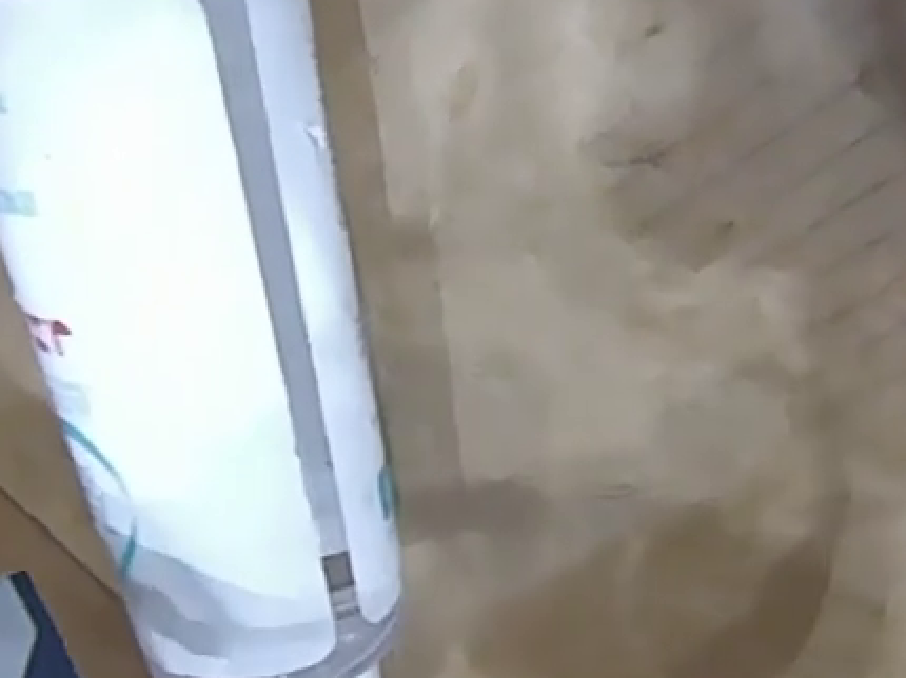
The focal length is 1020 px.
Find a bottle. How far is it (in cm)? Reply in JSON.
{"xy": [131, 78], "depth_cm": 10.3}
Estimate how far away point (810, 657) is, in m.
0.176
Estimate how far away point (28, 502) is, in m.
0.169
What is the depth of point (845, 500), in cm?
16.0
